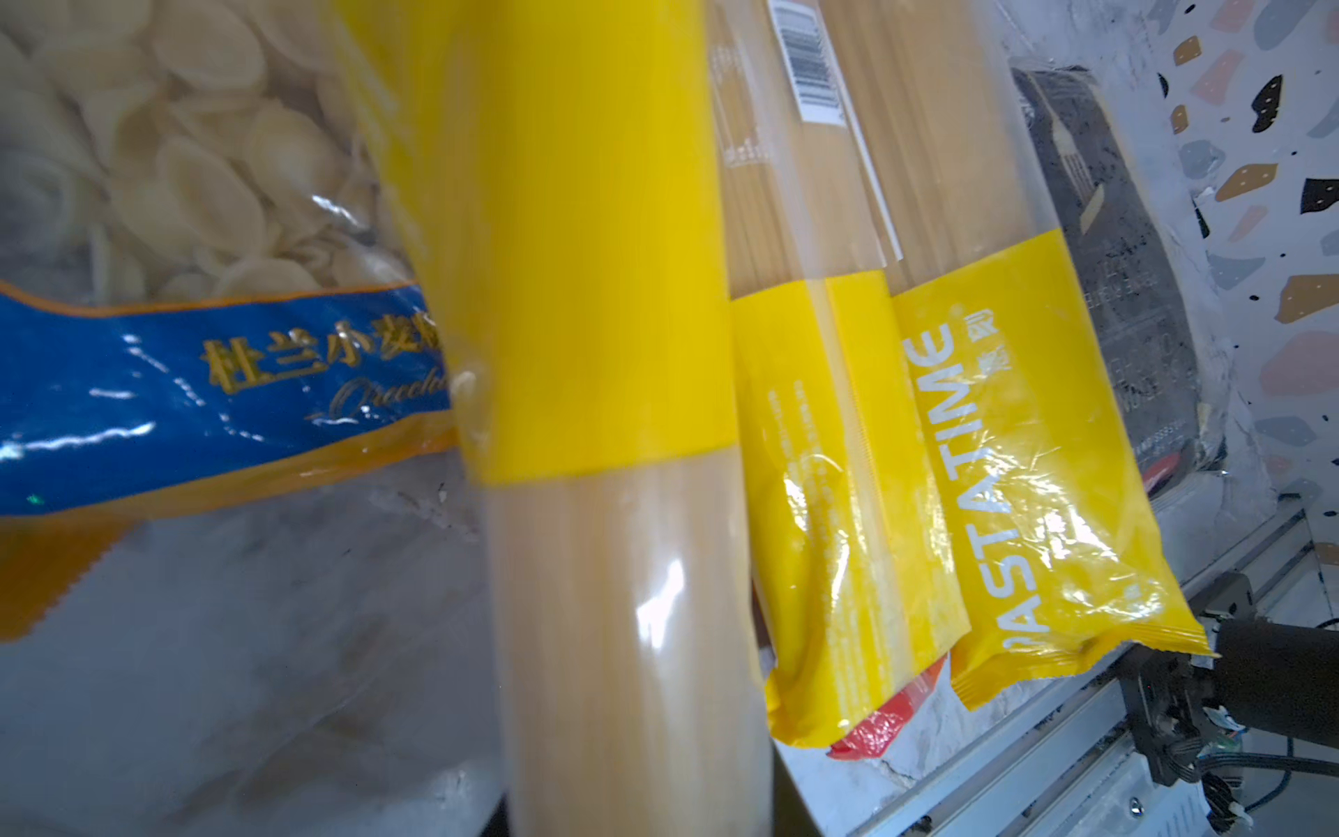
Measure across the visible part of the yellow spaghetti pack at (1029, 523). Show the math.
Physical size: about 15.4 cm
Edges: (942, 277), (1082, 670)
Size in pixels = sqrt((1082 - 942)^2 + (670 - 277)^2) = 417 px
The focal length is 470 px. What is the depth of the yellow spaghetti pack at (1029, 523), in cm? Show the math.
Depth = focal length * physical size / size in pixels = 470 * 15.4 / 417 = 17.4 cm
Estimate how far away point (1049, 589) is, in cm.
16.9
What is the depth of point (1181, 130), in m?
0.508
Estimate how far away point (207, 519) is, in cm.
11.8
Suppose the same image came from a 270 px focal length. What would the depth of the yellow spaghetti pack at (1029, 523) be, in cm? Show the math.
Depth = focal length * physical size / size in pixels = 270 * 15.4 / 417 = 10.0 cm
